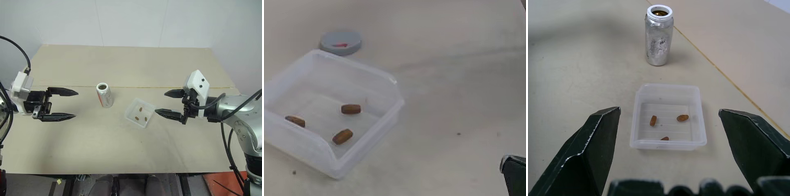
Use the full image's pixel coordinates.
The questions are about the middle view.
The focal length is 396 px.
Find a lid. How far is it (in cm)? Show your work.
Position in the image: (342, 40)
Edge pixels: (319, 43), (361, 43)
Span in pixels = 361 − 319 = 42 px
Actual span ≈ 4.9 cm
Distance from the camera = focal length × actual span ÷ span in pixels = 396 × 4.9 ÷ 42 = 46.2 cm
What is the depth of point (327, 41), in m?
0.463
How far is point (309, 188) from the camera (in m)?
0.309
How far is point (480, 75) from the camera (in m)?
0.402
